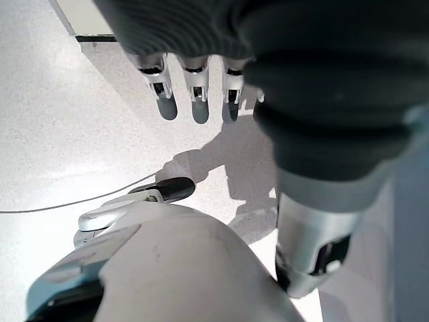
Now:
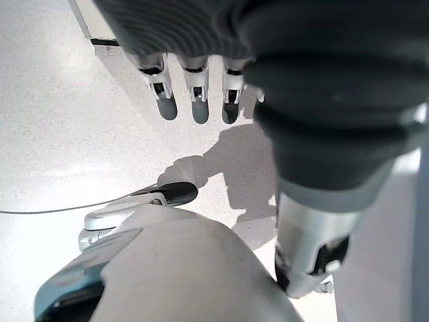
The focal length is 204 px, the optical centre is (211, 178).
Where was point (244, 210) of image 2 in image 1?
[244, 201]
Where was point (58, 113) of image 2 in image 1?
[49, 115]
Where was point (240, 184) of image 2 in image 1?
[238, 176]
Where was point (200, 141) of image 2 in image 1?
[195, 134]
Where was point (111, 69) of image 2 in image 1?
[99, 66]
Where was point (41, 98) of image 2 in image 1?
[31, 101]
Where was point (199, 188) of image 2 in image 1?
[196, 183]
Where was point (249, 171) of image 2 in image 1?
[247, 162]
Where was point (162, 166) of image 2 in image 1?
[157, 162]
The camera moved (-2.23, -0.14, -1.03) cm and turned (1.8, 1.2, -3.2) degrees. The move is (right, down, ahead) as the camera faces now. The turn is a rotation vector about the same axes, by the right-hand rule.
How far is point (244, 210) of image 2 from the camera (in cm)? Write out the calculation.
In image 1: (244, 201)
Lens distortion: small
Without the rotation = (244, 201) rotated by (-1.8, -1.2, 3.2) degrees = (238, 209)
Shift in x = 238 - 244 = -6 px, too small to triangulate
Depth ≈ 68.0 cm
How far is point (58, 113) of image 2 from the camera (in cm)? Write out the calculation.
In image 1: (49, 115)
Lens distortion: small
Without the rotation = (49, 115) rotated by (-1.8, -1.2, 3.2) degrees = (47, 112)
Shift in x = 47 - 58 = -11 px
Pixels from centre = 47 - 211 = -164 px
Depth = (focal length · move right - pixels from centre · move ahead) / shift = (204 · (-2.23) - (-164) · (-1.03)) / (-11) = (-454.92 - 168.92) / (-11) = -623.84 / (-11) = 56.7 cm
